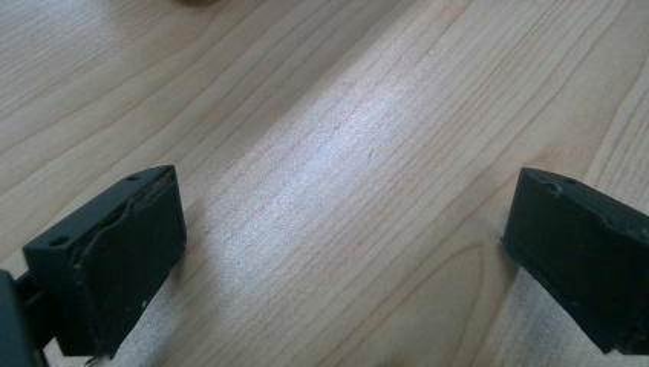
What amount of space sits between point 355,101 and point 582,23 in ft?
0.339

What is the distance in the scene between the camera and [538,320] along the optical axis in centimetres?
9.4

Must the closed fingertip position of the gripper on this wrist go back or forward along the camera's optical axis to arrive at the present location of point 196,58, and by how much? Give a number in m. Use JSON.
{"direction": "forward", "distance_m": 0.019}

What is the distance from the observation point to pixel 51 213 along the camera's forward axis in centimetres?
10.2

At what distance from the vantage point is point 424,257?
0.100m

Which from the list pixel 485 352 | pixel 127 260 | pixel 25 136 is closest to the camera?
pixel 127 260

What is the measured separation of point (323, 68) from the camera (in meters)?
0.127

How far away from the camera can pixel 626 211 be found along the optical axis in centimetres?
6.4

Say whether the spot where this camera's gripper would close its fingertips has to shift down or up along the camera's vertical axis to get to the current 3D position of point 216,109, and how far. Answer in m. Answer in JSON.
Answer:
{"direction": "up", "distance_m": 0.022}

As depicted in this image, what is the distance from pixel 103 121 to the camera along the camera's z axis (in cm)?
11.5

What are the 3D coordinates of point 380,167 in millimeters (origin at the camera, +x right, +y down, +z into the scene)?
(19, -5, 112)

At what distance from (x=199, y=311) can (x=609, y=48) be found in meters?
0.179

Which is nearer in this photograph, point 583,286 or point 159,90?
point 583,286

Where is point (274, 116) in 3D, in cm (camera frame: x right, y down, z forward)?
(-1.8, -2.4, 11.8)

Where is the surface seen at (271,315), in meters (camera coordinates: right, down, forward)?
(-0.015, 0.037, 0.093)

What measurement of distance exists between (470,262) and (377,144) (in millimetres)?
48

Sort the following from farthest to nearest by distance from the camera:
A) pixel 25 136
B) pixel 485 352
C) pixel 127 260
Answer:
1. pixel 25 136
2. pixel 485 352
3. pixel 127 260

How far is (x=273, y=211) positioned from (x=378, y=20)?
9.1 cm

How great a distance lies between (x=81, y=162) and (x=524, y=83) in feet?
0.528

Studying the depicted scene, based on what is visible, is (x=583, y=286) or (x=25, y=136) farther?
(x=25, y=136)

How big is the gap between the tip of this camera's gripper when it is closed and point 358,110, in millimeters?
26

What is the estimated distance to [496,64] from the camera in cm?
13.0

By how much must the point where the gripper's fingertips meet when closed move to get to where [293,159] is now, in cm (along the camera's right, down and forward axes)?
(-1.5, -0.3, 0.4)

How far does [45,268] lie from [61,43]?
0.114m

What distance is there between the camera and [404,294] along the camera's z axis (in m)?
0.096

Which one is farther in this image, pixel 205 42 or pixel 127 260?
pixel 205 42

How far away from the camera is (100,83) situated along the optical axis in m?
0.121
